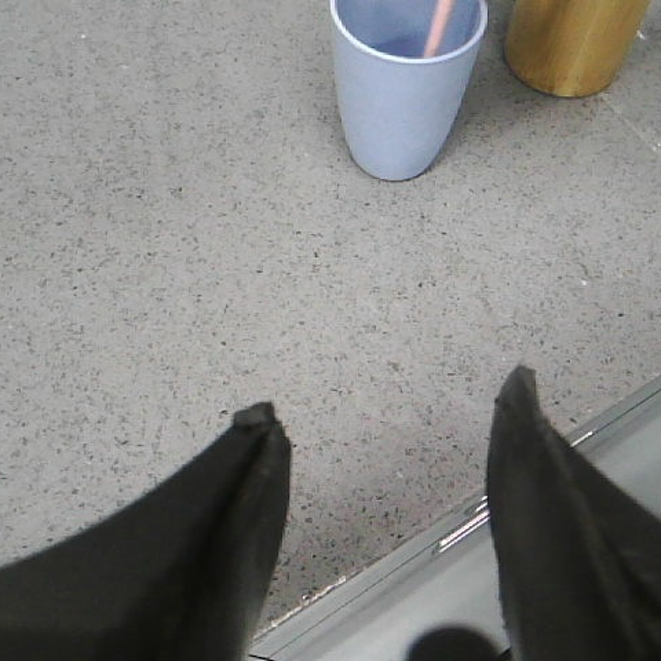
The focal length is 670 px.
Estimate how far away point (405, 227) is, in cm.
40.1
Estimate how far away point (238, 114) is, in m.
0.432
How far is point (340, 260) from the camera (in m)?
0.386
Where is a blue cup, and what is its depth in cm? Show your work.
Pixel: (400, 97)
Edge pixels: (336, 90), (464, 90)
Apparent span = 464 - 336 = 128 px
True span ~ 6.8 cm
Depth = focal length * true span / apparent span = 670 * 6.8 / 128 = 35.6 cm
